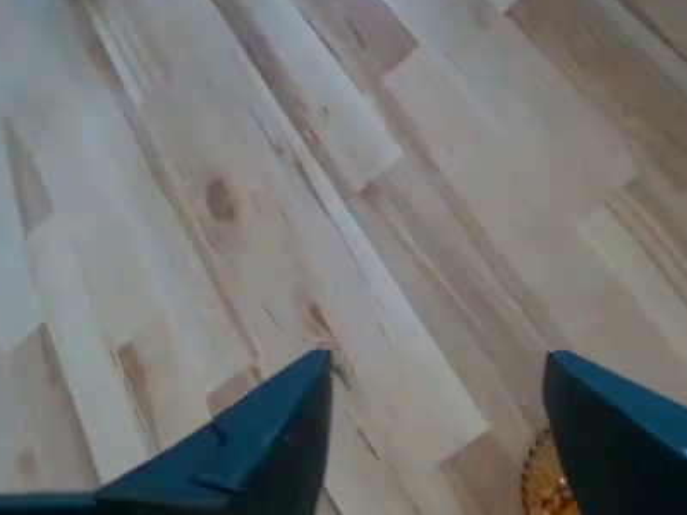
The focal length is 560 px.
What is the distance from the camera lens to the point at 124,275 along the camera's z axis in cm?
38.0

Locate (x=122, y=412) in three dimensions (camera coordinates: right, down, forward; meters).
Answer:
(-0.136, 0.097, 0.355)

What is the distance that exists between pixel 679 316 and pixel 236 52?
0.312 meters

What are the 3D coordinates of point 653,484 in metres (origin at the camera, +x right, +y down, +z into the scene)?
(0.039, 0.029, 0.066)

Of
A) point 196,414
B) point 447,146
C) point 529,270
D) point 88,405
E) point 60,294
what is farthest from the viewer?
point 60,294

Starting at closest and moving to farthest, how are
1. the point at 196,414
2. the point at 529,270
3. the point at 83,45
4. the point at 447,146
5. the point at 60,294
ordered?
the point at 529,270, the point at 447,146, the point at 196,414, the point at 60,294, the point at 83,45

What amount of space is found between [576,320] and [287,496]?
0.211 meters

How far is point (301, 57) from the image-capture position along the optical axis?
1.174ft

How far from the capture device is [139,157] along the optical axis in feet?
1.312

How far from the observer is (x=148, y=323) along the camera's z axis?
0.362 metres

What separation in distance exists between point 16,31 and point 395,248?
0.410 metres

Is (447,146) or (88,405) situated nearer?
(447,146)

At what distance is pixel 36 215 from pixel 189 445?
0.423m

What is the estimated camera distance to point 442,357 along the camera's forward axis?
274mm

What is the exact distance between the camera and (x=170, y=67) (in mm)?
407

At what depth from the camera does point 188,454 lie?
0.217ft

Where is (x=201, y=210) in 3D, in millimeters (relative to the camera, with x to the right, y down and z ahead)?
(-89, -30, 364)

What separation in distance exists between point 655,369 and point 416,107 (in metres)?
0.184

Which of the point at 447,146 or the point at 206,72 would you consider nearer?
the point at 447,146

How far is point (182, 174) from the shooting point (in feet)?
1.242

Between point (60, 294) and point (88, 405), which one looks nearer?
point (88, 405)

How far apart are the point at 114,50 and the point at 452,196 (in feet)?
0.983

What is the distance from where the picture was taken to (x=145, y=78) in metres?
0.417
